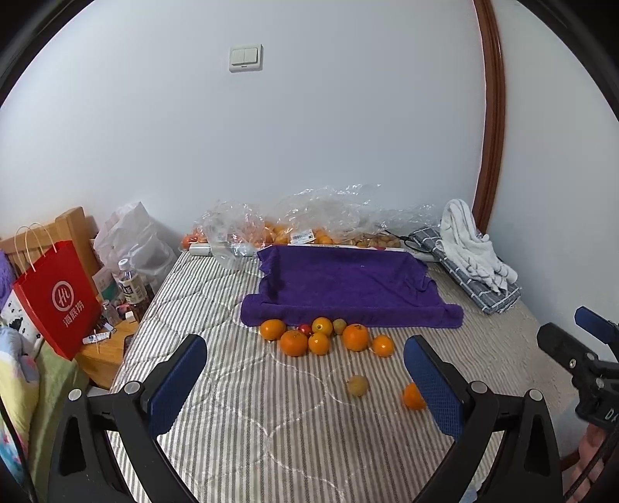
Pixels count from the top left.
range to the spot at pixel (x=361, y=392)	10.6 inches
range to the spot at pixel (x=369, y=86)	19.4 inches
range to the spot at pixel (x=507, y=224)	22.3 inches
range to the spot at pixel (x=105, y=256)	18.5 inches
